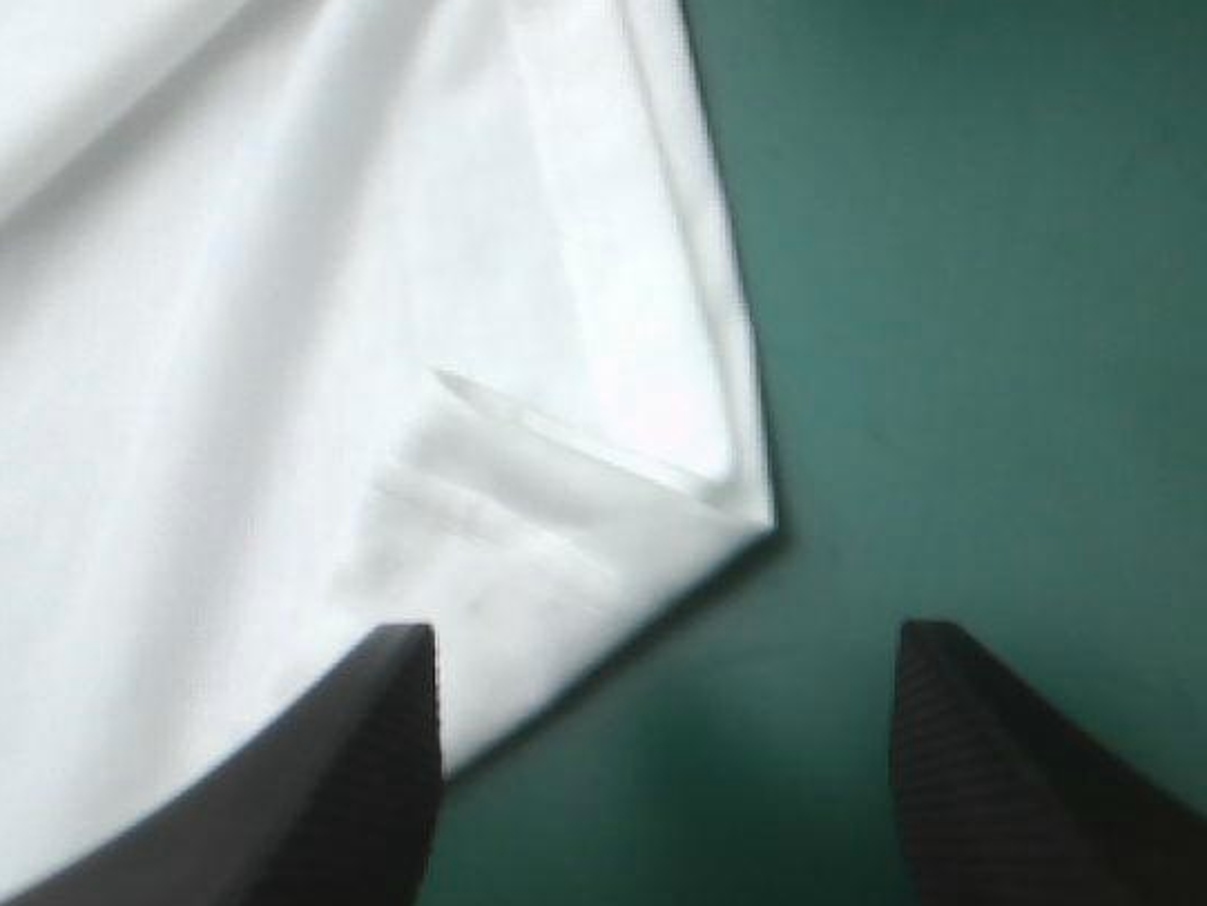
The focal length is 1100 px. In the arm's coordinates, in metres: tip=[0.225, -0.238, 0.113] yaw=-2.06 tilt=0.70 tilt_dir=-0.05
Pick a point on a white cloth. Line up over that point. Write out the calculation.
White cloth: at (351, 317)
Going straight down, the gripper lands at: (770, 696)
Gap right in the image ≈ -0.072 m
Gap up in the image ≈ 0.068 m
Image right, in the arm's axes = (cos(yaw), sin(yaw)) = (cos(-2.06), sin(-2.06)) = (-0.470, -0.883)
Image up, in the arm's axes = (-sin(yaw), cos(yaw)) = (0.883, -0.470)
Move = gap right × image right + gap up × image up = -0.072 × (-0.470, -0.883) + 0.068 × (0.883, -0.470) = (0.094, 0.032) m
Goal = tip + move = (0.225, -0.238) + (0.094, 0.032) = (0.319, -0.206) m
Distance to move = √(0.094² + 0.032²) = 0.099 m
Already lined up (within 0.02 m)? 0.099 ≥ 0.02, so no
